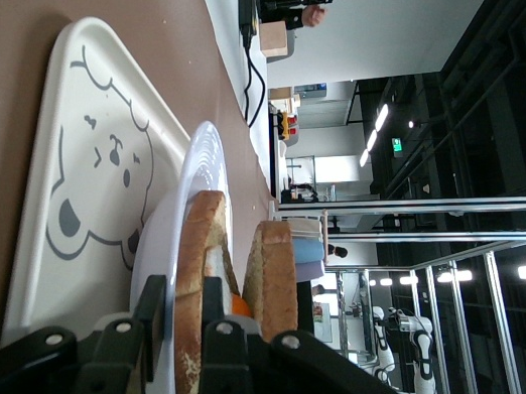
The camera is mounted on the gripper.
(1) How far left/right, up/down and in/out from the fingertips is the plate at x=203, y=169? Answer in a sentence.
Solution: My fingers reach the plate at x=203, y=169 once I move 0.6 cm to the right, 5.1 cm up and 9.2 cm forward.
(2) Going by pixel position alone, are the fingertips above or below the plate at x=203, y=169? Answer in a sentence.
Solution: In the photo, the fingertips are below the plate at x=203, y=169.
